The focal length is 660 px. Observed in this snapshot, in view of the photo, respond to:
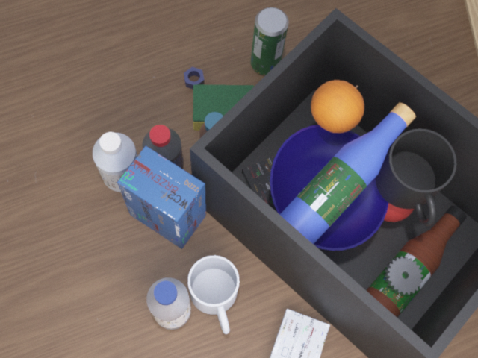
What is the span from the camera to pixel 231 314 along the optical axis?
1.00m

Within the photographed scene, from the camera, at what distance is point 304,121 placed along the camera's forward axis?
3.657 feet

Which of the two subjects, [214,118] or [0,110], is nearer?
[214,118]

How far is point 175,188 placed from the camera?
2.955 ft

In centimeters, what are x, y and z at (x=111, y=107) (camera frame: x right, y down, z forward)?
(-21.6, -12.2, 111.3)

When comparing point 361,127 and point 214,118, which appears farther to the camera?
point 361,127

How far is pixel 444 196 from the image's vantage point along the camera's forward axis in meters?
1.08

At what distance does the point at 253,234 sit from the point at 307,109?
0.28m

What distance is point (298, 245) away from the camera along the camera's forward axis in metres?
0.82

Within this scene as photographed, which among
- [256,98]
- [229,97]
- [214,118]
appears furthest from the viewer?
[229,97]

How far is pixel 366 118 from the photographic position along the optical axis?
107.8 cm

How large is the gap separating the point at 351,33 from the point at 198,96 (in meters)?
0.28

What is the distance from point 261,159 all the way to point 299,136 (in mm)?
137

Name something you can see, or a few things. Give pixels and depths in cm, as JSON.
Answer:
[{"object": "bottle", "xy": [169, 303], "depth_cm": 84.7}]

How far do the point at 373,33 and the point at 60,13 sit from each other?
56.2cm

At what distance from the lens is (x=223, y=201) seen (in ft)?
3.05

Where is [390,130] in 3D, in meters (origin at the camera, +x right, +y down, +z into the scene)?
(0.204, -0.066, 0.882)

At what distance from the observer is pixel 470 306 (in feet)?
2.63
